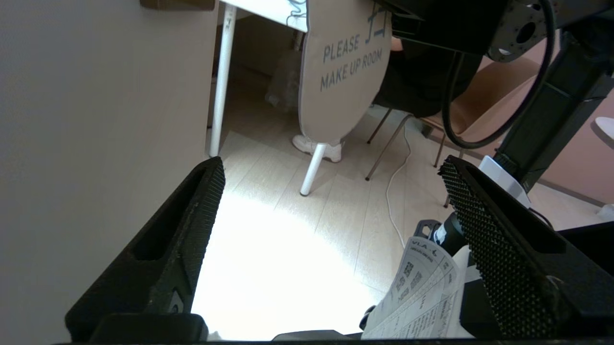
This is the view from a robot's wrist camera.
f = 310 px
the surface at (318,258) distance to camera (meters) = 1.217
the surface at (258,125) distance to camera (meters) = 1.753
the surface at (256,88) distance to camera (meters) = 2.046
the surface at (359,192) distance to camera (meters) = 1.590
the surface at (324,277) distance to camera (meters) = 1.160
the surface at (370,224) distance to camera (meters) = 1.444
